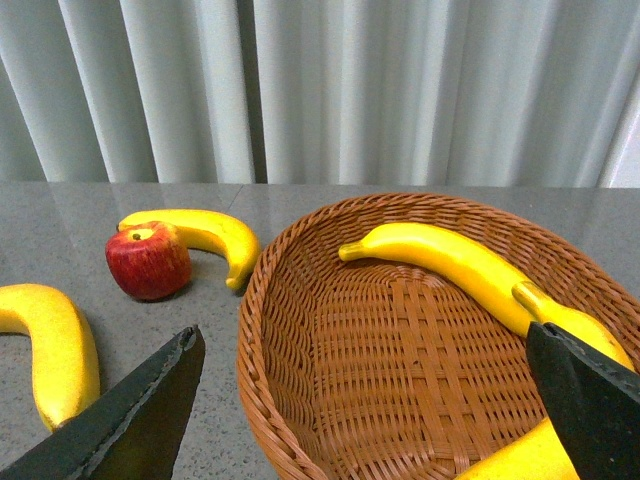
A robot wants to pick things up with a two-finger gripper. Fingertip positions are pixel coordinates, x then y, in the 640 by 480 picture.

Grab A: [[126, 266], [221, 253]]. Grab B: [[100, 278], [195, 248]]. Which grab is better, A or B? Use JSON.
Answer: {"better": "B", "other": "finger_hits_object"}

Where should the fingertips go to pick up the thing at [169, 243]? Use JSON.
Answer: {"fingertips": [[98, 275], [199, 251]]}

